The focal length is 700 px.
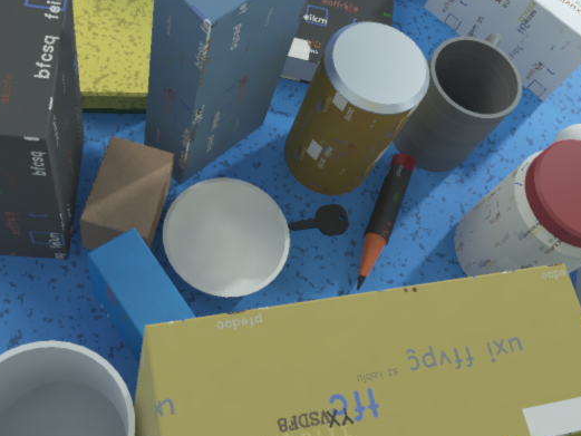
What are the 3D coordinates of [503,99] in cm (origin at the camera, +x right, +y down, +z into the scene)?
(15.3, -8.5, 50.8)

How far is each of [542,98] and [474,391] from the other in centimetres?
40.8

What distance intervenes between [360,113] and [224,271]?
142 millimetres

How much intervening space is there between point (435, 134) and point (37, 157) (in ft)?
0.936

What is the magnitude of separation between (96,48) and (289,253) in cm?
19.9

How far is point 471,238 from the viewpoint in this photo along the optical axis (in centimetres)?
49.0

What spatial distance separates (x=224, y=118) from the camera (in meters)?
0.451

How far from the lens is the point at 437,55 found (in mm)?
484

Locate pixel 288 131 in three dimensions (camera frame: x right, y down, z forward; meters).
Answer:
(-0.002, -0.066, 0.528)

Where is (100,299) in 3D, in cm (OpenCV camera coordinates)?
(-11.7, 5.0, 42.9)

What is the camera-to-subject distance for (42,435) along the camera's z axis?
0.404m

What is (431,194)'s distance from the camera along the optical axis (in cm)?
53.4

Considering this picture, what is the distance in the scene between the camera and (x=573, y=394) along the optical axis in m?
0.257

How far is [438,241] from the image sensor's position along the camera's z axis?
51.9 cm

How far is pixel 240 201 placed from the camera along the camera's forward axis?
0.483 metres

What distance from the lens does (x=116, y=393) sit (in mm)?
365
